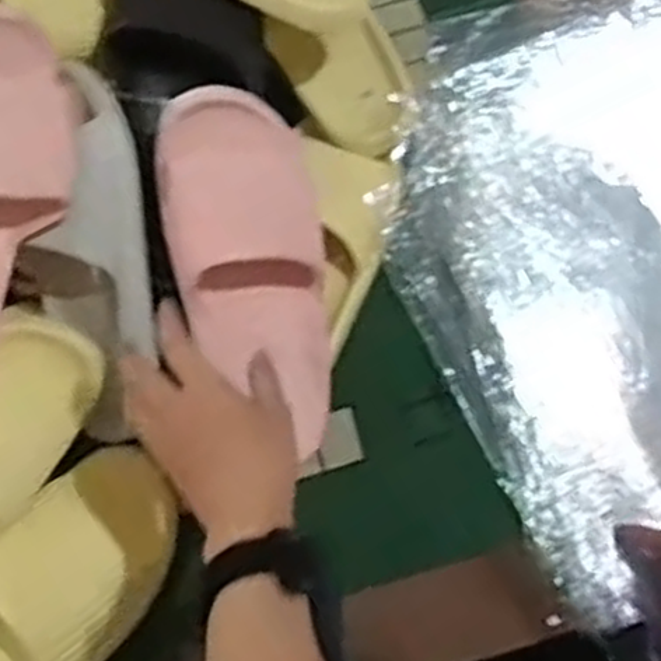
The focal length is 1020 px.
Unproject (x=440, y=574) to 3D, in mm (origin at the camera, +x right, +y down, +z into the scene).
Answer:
(76, 164, 715)

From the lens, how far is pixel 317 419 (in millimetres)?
713

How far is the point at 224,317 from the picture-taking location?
69.3cm

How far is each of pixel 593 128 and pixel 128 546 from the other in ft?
1.460

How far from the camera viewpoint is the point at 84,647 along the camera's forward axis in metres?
0.709

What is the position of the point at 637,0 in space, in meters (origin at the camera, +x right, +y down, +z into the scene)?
(0.244, -0.261, 0.765)

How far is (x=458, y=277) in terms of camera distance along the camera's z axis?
731 millimetres

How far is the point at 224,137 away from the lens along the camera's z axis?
0.680 meters

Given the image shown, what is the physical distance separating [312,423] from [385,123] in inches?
9.04

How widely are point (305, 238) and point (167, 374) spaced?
0.517 ft

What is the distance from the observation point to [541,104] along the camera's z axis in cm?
74.5

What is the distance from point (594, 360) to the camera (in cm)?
72.0

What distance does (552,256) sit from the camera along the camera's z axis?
725 millimetres

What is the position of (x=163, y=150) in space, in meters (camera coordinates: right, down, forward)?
(-0.110, -0.119, 0.670)

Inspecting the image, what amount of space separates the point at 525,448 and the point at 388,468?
10.0 centimetres

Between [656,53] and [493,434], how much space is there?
0.319 meters

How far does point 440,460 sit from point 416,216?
0.573 ft

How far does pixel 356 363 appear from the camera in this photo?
74.9 centimetres
